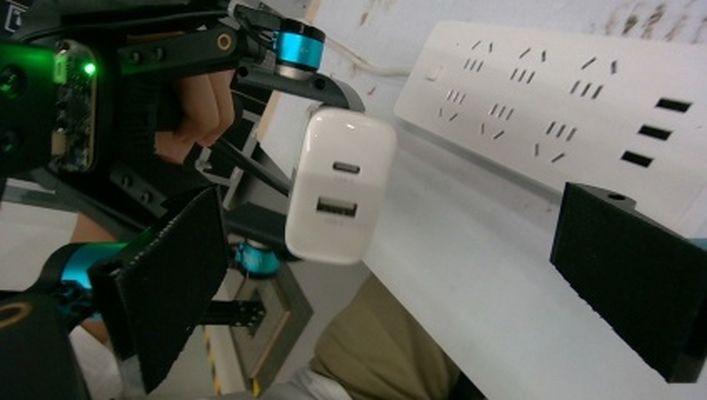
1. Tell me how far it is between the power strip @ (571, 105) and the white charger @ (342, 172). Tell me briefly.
Straight-line distance, the power strip @ (571, 105) to the white charger @ (342, 172): 160mm.
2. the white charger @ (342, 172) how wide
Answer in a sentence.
The true width of the white charger @ (342, 172) is 29mm.
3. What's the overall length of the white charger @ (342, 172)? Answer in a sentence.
At full length, the white charger @ (342, 172) measures close to 51mm.
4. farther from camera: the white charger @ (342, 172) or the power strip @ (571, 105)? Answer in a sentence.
Of the white charger @ (342, 172) and the power strip @ (571, 105), the more distant from the viewpoint is the power strip.
